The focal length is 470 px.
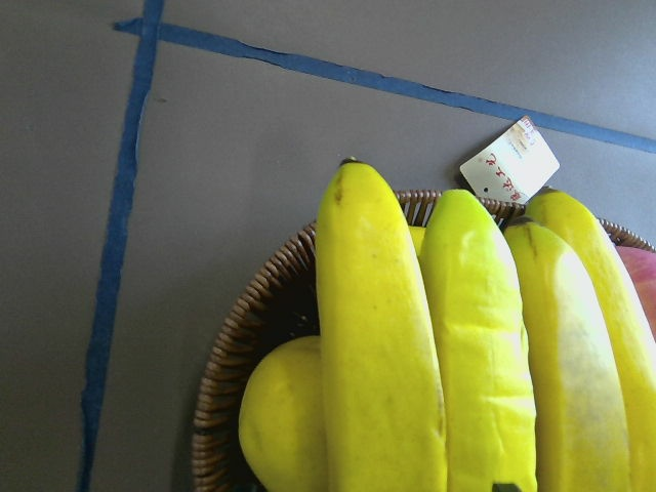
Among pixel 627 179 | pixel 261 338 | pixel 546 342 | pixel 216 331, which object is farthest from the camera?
pixel 627 179

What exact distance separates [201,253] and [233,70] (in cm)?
10.2

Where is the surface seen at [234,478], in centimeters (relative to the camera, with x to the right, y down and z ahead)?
(-4.1, 10.0, 20.2)

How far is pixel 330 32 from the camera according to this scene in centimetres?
28.0

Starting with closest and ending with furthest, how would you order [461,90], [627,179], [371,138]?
[371,138] < [461,90] < [627,179]

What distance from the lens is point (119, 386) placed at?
0.743ft

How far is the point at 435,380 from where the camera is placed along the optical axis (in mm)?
136

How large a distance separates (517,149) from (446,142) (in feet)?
0.157

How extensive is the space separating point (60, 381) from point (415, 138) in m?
0.230

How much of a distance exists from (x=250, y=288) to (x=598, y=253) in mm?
155

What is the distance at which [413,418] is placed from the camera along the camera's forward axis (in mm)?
133

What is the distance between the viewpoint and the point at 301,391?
0.176 meters

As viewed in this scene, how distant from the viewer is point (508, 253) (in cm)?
16.1

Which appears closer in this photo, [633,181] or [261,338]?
[261,338]

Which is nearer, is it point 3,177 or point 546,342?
point 546,342

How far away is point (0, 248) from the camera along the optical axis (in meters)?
0.218

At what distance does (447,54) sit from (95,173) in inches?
8.68

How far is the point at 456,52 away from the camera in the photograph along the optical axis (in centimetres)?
30.5

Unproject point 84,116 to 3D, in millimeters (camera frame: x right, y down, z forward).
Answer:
(-121, -64, 235)

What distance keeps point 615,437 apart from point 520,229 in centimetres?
8.5

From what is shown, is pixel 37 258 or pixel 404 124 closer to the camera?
pixel 37 258

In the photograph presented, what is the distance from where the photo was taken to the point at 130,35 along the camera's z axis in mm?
245

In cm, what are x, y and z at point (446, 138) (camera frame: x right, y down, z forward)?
(7.3, -6.6, 29.6)
